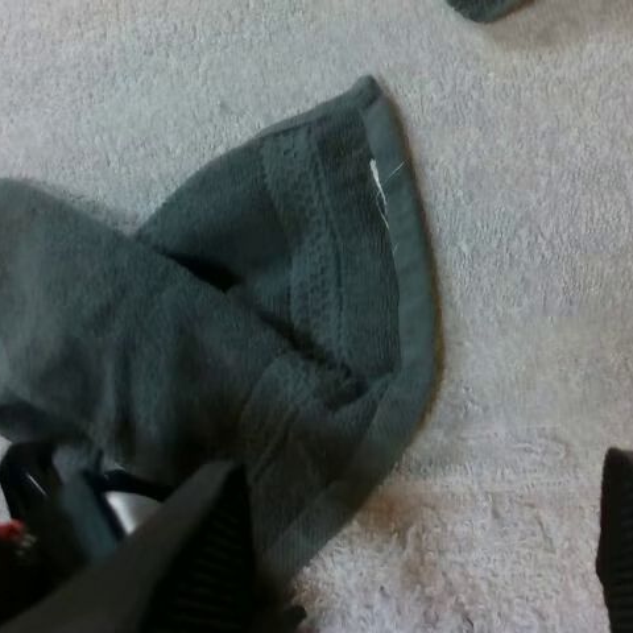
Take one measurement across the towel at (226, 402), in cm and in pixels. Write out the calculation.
Actual size ≈ 18.5 cm
Edges: (170, 197), (275, 576)
Size in pixels = √((275 - 170)² + (576 - 197)²) = 393 px
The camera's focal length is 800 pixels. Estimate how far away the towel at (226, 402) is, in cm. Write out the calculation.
Distance = focal length · actual size / size in pixels = 800 · 18.5 / 393 = 37.7 cm
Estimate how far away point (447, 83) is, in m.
0.362
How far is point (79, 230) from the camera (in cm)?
39.5
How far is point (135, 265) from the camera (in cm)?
38.1
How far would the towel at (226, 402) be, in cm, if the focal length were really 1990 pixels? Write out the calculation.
Distance = focal length · actual size / size in pixels = 1990 · 18.5 / 393 = 93.7 cm
